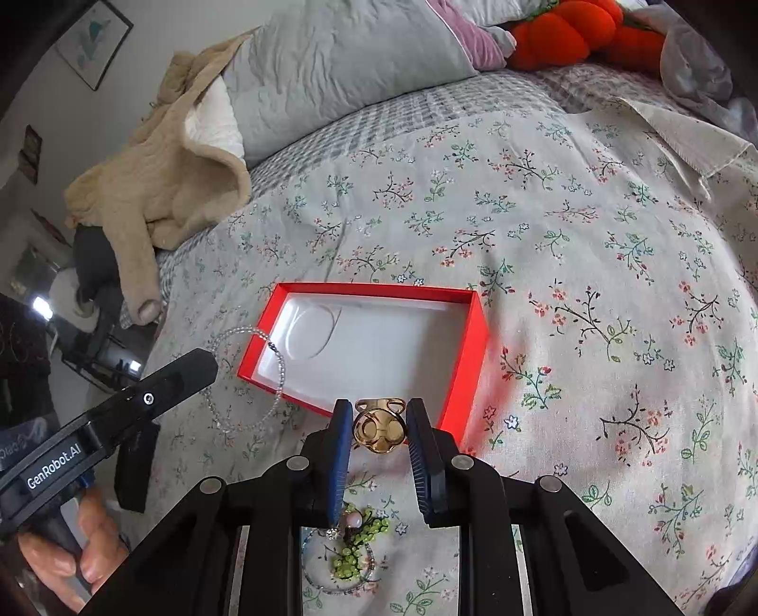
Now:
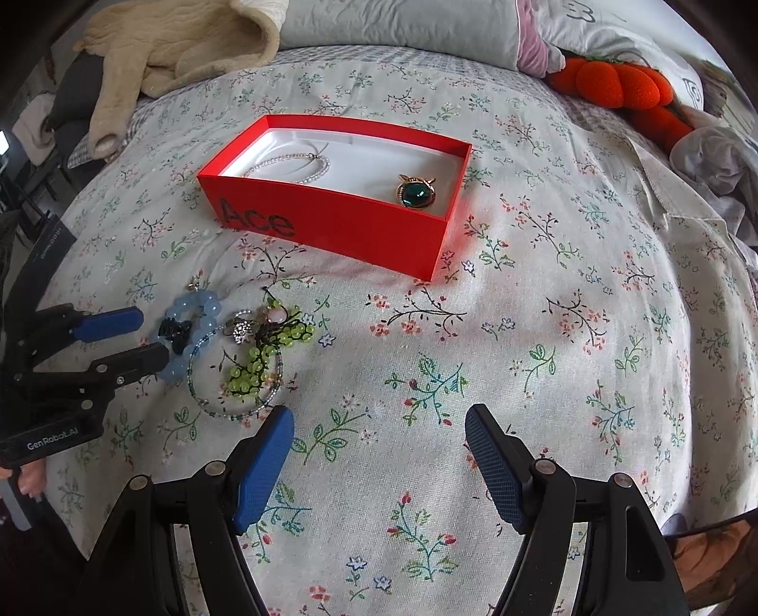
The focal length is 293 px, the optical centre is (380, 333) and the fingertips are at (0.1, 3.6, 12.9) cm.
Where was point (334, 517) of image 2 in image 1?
out of view
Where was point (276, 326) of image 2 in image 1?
[356, 529]
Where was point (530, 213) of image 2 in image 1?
[567, 303]
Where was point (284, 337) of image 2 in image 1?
[366, 534]
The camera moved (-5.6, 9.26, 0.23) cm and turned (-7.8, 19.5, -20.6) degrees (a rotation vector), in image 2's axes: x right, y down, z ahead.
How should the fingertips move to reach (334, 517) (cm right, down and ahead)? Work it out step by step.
Same point in image 1: out of view, so can't triangulate
Depth ≈ 12.2 cm
Right of the camera ≈ -2.3 cm
Down from the camera ≈ 9.0 cm
From the fingertips = (right, down, depth) − fingertips = (-2.3, 9.0, 12.2) − (0.1, 3.6, 12.9) = (-2.4, 5.4, -0.7) cm
Would closing now pinch that exact spot? no
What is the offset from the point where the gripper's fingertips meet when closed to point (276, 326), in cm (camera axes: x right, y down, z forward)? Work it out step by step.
Same point in image 1: (356, 529)
Lens distortion: too large to triangulate
Depth ≈ 15.9 cm
Right of the camera ≈ -5.9 cm
Down from the camera ≈ -0.4 cm
From the fingertips = (right, down, depth) − fingertips = (-5.9, -0.4, 15.9) − (0.1, 3.6, 12.9) = (-6.0, -4.0, 3.0) cm
Would closing now pinch that exact spot? no
